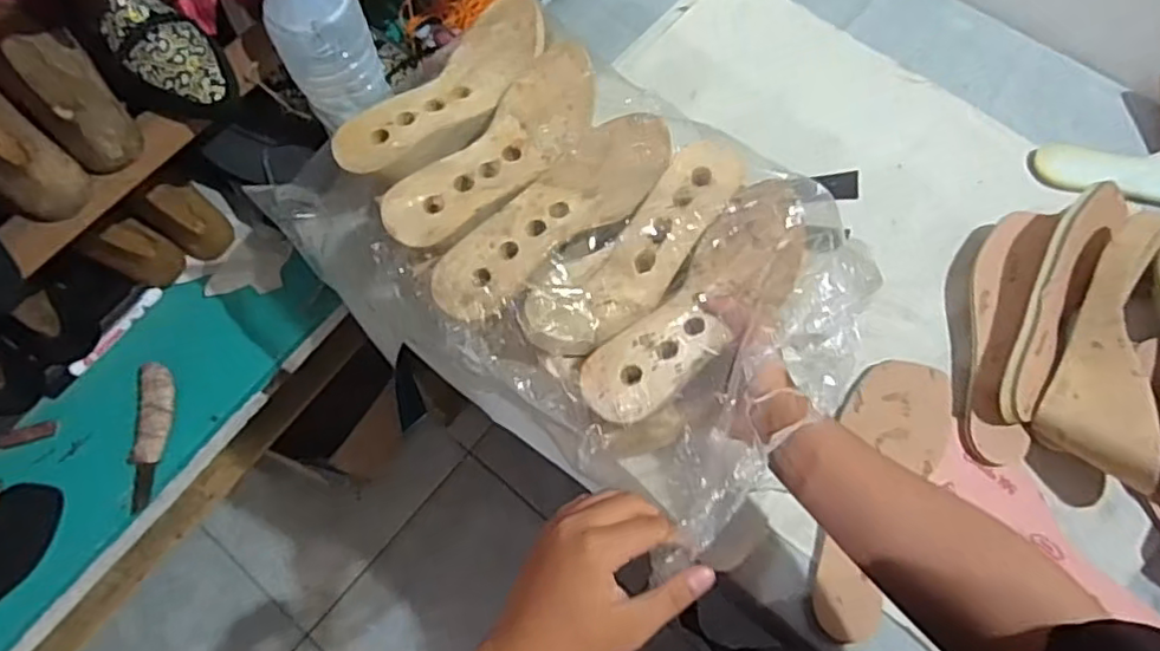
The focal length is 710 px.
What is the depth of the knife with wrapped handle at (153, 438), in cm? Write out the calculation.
Opposite edges: (153, 362), (137, 515)
Actual size: about 15.9 cm
Size in pixels = sqrt((153 - 137)^2 + (515 - 362)^2) = 154 px
Depth = focal length * actual size / size in pixels = 710 * 15.9 / 154 = 73.3 cm
